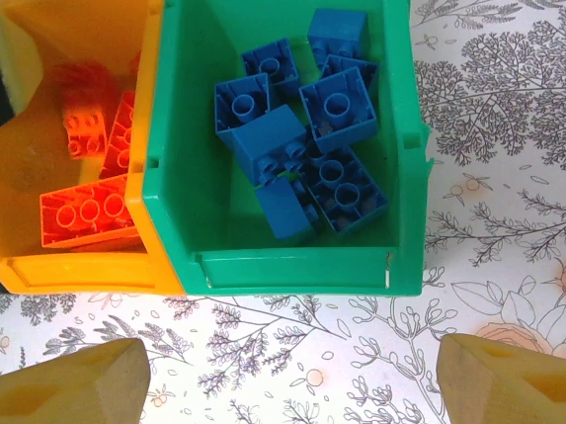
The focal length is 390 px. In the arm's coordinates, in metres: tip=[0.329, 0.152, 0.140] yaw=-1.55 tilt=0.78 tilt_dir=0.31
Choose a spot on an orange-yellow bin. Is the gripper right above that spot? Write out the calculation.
Orange-yellow bin: at (100, 19)
Spot straight below the gripper: (353, 339)
Offset right in the picture ≈ -0.136 m
Offset up in the picture ≈ 0.191 m
Picture right, in the arm's axes = (cos(yaw), sin(yaw)) = (cos(-1.55), sin(-1.55)) = (0.021, -1.000)
Picture up, in the arm's axes = (-sin(yaw), cos(yaw)) = (1.000, 0.021)
Move = offset right × picture right + offset up × picture up = -0.136 × (0.021, -1.000) + 0.191 × (1.000, 0.021) = (0.188, 0.140) m
Target = tip + move = (0.329, 0.152) + (0.188, 0.140) = (0.517, 0.292) m
Length of the move = √(0.188² + 0.140²) = 0.234 m
Lined up (within 0.02 m)? 0.234 ≥ 0.02, so no
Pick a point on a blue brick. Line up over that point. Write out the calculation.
Blue brick: at (337, 101)
Spot straight below the gripper: (353, 339)
Offset right in the picture ≈ 0.005 m (measured parallel to the ground, though from here the point appears left of the landing spot)
Offset up in the picture ≈ 0.116 m
Picture right, in the arm's axes = (cos(yaw), sin(yaw)) = (cos(-1.55), sin(-1.55)) = (0.021, -1.000)
Picture up, in the arm's axes = (-sin(yaw), cos(yaw)) = (1.000, 0.021)
Move = offset right × picture right + offset up × picture up = 0.005 × (0.021, -1.000) + 0.116 × (1.000, 0.021) = (0.116, -0.003) m
Target = tip + move = (0.329, 0.152) + (0.116, -0.003) = (0.445, 0.149) m
Length of the move = √(0.116² + (-0.003)²) = 0.116 m
Lined up to begin with (within 0.02 m)? 0.116 ≥ 0.02, so no
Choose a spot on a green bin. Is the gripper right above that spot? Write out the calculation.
Green bin: at (222, 14)
Spot straight below the gripper: (353, 339)
Offset right in the picture ≈ -0.059 m
Offset up in the picture ≈ 0.187 m
Picture right, in the arm's axes = (cos(yaw), sin(yaw)) = (cos(-1.55), sin(-1.55)) = (0.021, -1.000)
Picture up, in the arm's axes = (-sin(yaw), cos(yaw)) = (1.000, 0.021)
Move = offset right × picture right + offset up × picture up = -0.059 × (0.021, -1.000) + 0.187 × (1.000, 0.021) = (0.186, 0.063) m
Target = tip + move = (0.329, 0.152) + (0.186, 0.063) = (0.515, 0.215) m
Length of the move = √(0.186² + 0.063²) = 0.196 m
Lined up (within 0.02 m)? 0.196 ≥ 0.02, so no
